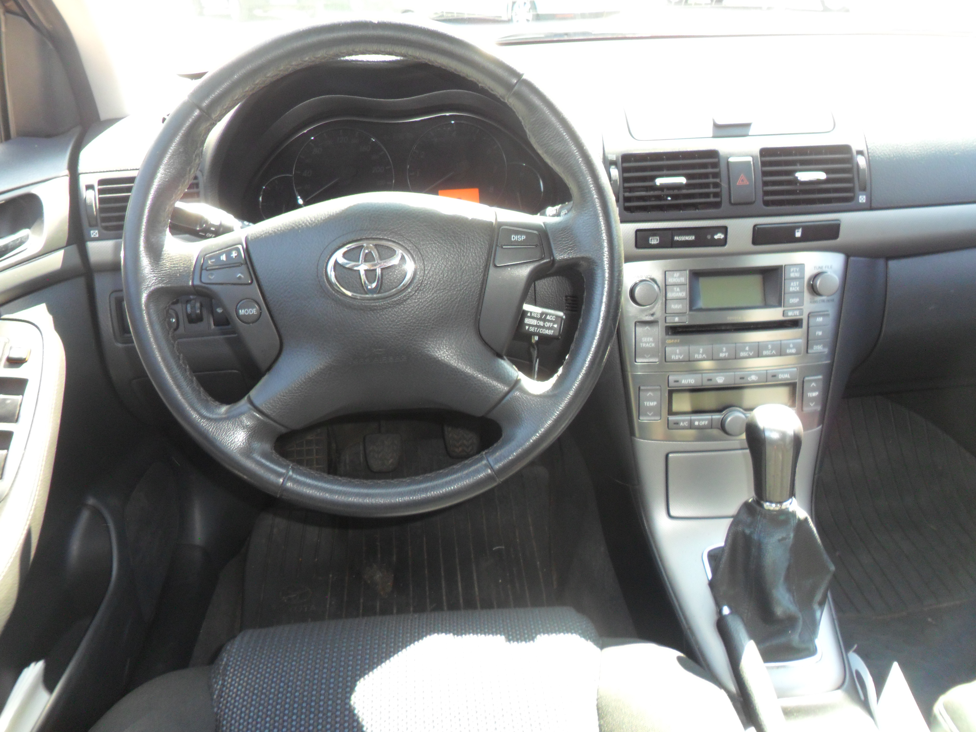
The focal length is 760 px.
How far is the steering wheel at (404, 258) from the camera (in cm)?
60.7
